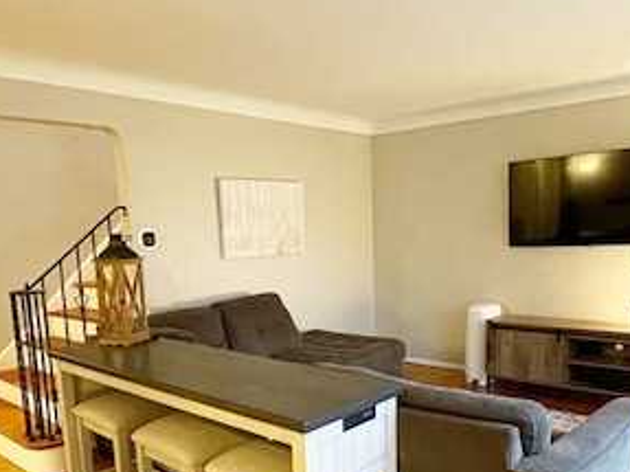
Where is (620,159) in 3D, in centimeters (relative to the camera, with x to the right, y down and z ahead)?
(229, -53, 450)

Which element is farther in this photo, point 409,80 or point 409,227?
point 409,227

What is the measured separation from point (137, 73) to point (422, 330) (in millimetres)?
3522

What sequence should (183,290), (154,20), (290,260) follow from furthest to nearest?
(290,260) → (183,290) → (154,20)

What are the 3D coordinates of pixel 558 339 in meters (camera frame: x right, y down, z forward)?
(1.89, 0.83, 4.41)

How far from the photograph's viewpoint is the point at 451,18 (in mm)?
3077

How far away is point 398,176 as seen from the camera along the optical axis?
588 centimetres

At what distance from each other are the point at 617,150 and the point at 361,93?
1.99 metres

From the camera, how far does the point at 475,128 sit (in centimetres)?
536

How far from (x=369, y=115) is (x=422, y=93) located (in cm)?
95

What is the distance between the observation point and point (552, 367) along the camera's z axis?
4.43 m

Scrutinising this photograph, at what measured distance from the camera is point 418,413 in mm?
1903

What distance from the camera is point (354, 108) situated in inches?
208

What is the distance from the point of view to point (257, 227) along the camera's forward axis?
4.91 m

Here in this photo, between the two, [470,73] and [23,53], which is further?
[470,73]

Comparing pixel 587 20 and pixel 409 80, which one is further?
pixel 409 80

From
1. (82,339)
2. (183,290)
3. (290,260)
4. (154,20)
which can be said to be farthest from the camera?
(290,260)

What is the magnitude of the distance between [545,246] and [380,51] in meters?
2.35

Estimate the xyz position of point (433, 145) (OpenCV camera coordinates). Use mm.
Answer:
(1110, -790, 5630)

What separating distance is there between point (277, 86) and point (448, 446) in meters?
3.16

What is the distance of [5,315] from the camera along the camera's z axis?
4.55 meters

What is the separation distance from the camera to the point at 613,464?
205 centimetres

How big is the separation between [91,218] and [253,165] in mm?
1610
